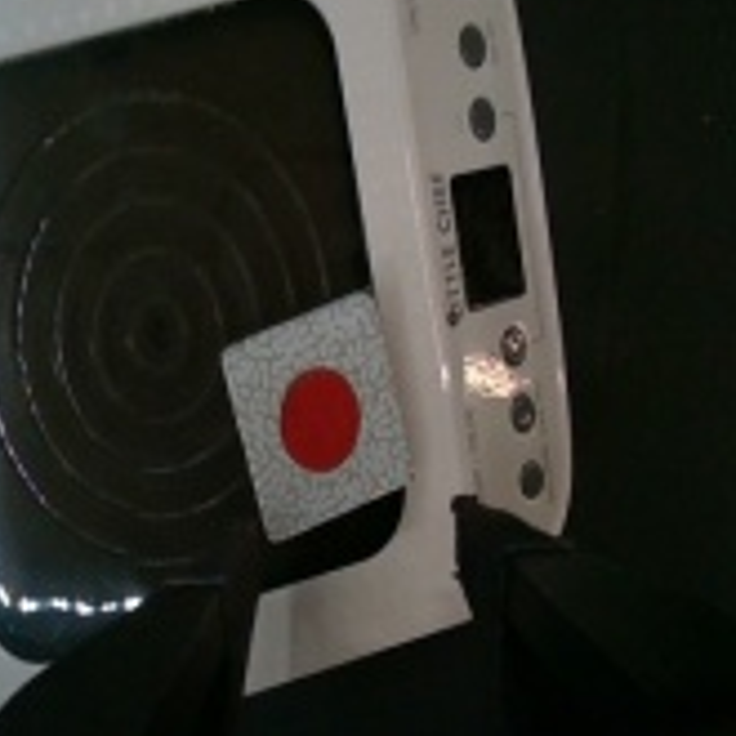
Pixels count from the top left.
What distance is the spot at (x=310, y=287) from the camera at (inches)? 7.4 inches
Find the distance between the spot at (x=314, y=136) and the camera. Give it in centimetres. 18.9 centimetres
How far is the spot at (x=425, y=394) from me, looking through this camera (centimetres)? 19.4 centimetres
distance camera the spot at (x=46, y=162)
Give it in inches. 7.0 inches
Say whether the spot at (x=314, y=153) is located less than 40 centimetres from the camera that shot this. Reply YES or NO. YES
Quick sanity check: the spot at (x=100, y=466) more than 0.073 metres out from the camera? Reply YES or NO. YES
